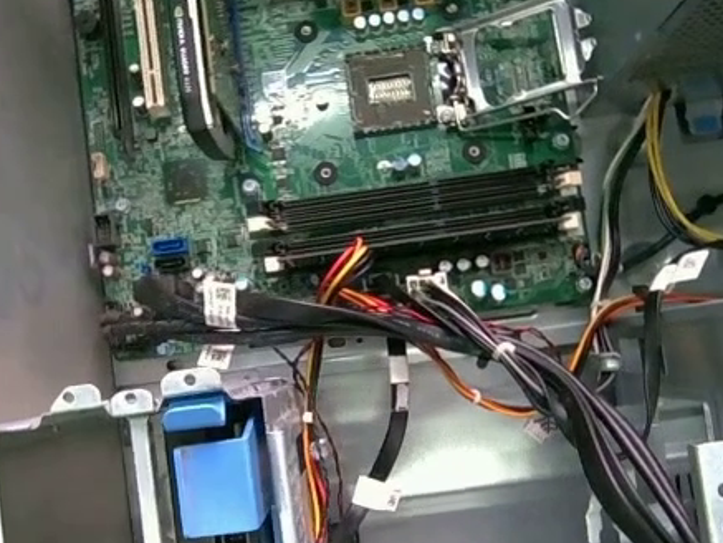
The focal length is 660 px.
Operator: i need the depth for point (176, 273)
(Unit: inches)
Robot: approx. 12.7 in
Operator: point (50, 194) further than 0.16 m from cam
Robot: yes
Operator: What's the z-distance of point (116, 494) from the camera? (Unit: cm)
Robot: approx. 30.8 cm
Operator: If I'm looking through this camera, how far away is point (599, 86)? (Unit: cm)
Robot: approx. 31.4 cm
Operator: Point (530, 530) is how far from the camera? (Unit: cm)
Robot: approx. 32.7 cm
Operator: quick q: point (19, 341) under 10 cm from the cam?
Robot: no
